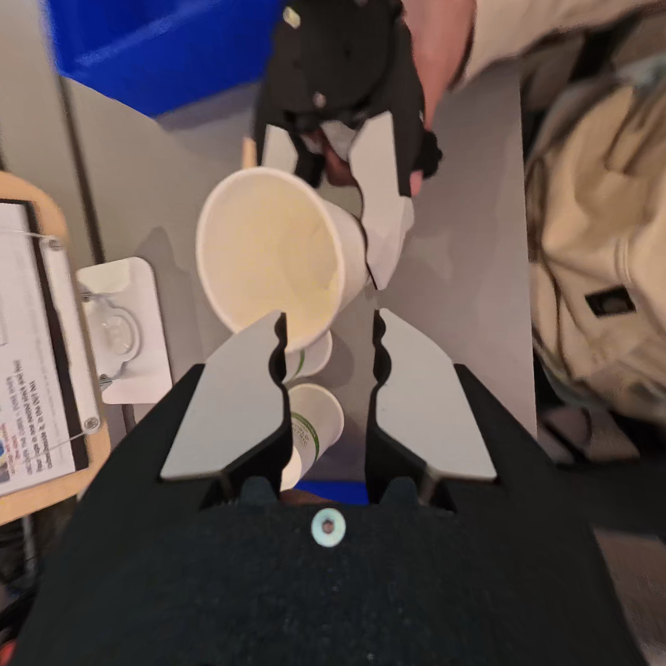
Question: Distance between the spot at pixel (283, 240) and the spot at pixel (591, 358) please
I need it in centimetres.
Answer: The straight-line distance between the spot at pixel (283, 240) and the spot at pixel (591, 358) is 40.0 centimeters.

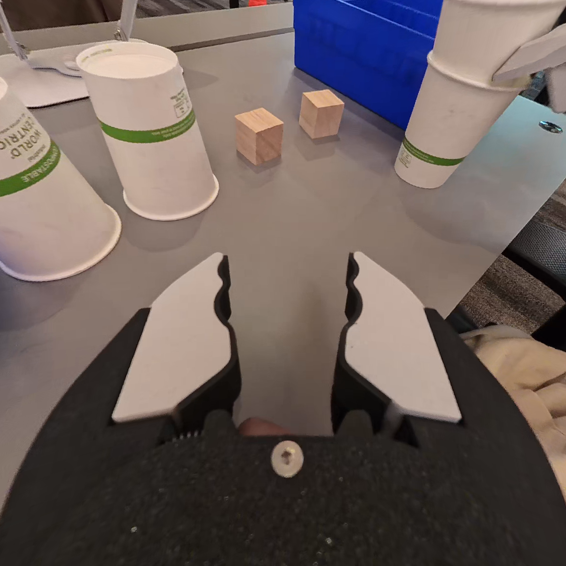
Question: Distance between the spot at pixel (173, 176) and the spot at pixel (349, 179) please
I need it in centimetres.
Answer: The straight-line distance between the spot at pixel (173, 176) and the spot at pixel (349, 179) is 18.7 centimeters.

